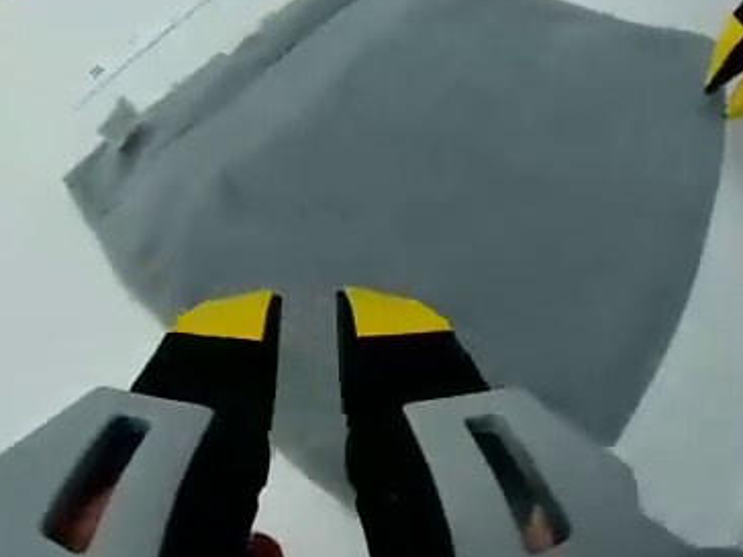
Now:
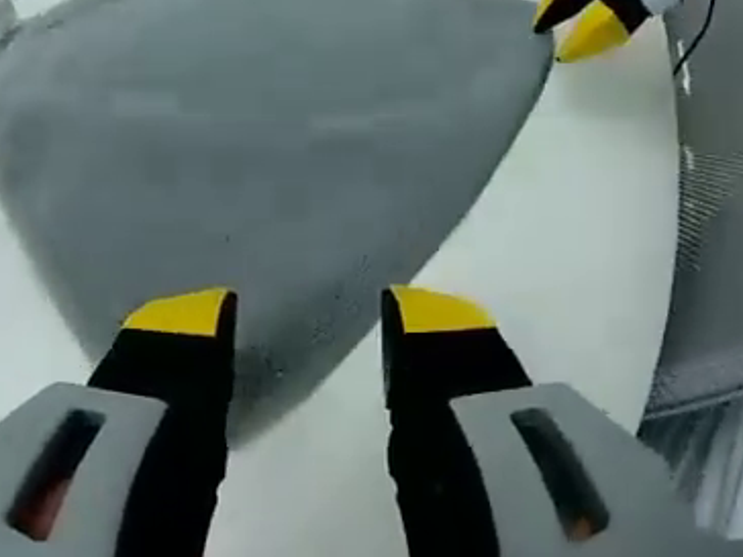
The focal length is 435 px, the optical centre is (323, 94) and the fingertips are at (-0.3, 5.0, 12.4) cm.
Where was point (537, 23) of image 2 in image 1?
[711, 81]
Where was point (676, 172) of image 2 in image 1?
out of view
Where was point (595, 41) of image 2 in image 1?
out of view
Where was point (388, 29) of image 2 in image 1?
[561, 79]
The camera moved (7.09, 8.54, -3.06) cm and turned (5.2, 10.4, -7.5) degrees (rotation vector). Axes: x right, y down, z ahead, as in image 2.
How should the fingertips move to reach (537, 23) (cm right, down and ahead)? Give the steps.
Same point in image 1: (711, 81)
Lens distortion: too large to triangulate
Estimated depth ≈ 27.4 cm
Right of the camera ≈ 15.0 cm
Down from the camera ≈ -4.9 cm
From the fingertips = (right, down, depth) − fingertips = (15.0, -4.9, 27.4) − (-0.3, 5.0, 12.4) = (15.3, -9.9, 15.0) cm
Would the fingertips close on that exact spot? no
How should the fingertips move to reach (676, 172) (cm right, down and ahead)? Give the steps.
Same point in image 1: out of view, so can't triangulate
Estimated depth ≈ 19.1 cm
Right of the camera ≈ 21.1 cm
Down from the camera ≈ 4.7 cm
From the fingertips = (right, down, depth) − fingertips = (21.1, 4.7, 19.1) − (-0.3, 5.0, 12.4) = (21.4, -0.3, 6.7) cm
Would the fingertips close on that exact spot? no
